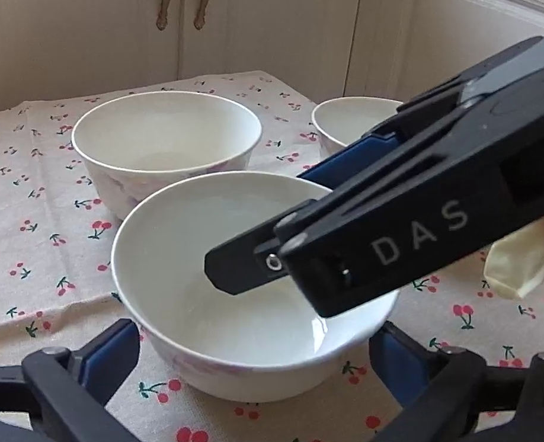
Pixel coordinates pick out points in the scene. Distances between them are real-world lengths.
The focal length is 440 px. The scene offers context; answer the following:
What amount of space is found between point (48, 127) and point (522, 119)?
0.375m

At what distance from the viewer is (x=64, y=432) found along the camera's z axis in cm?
6.4

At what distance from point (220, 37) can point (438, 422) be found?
2.407 ft

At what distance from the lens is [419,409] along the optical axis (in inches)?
2.91

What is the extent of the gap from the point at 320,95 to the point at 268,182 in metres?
0.742

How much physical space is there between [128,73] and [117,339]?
630 mm

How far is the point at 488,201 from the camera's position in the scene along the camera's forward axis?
0.070 meters

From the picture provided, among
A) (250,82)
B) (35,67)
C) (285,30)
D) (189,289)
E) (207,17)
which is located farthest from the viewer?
(285,30)

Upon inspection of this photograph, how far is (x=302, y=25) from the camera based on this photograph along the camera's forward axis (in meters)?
0.772

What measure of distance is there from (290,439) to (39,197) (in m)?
0.219

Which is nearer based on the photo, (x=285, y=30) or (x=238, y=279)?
(x=238, y=279)

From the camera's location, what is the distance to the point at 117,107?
0.269 metres

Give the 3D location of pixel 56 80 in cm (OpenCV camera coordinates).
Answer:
(-32.9, -21.7, 59.7)

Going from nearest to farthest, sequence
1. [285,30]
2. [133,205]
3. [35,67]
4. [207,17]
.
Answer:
1. [133,205]
2. [35,67]
3. [207,17]
4. [285,30]

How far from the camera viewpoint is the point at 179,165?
294 millimetres

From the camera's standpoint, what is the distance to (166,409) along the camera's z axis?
160 millimetres

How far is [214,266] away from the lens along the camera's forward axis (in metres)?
0.139

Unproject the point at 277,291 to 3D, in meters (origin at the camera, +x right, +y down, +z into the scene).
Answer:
(0.003, 0.033, 0.204)

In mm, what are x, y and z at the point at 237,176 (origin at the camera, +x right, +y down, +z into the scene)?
(-16, -20, 200)

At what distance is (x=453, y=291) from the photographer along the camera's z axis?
0.755ft

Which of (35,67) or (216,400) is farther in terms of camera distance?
(35,67)

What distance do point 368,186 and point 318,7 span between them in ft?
2.565

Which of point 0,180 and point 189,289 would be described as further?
point 0,180
